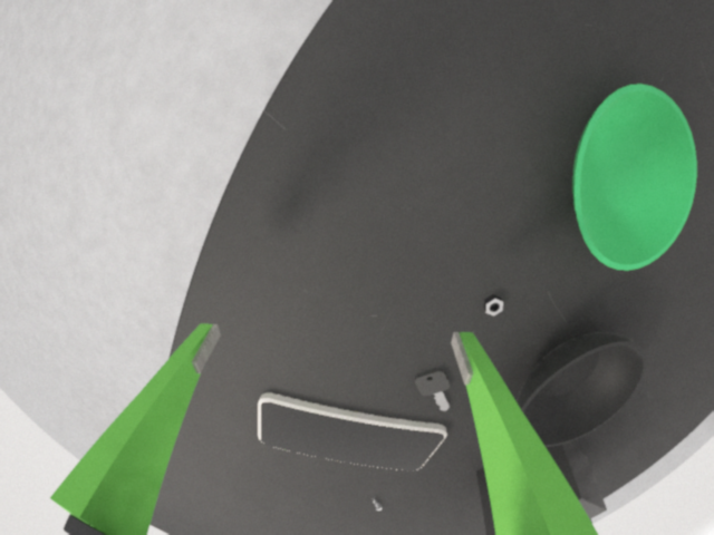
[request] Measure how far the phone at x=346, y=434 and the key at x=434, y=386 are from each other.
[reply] 3.1 inches or so.
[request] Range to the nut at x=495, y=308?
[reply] About 6.4 inches from the camera.
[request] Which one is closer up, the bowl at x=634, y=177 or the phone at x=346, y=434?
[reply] It's the bowl.
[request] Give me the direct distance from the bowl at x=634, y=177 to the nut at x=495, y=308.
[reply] Straight line: 4.3 inches.
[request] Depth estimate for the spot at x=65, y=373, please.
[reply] Estimated at 53.9 inches.
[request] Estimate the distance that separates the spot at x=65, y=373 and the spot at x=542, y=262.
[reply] It's about 96.5 inches.
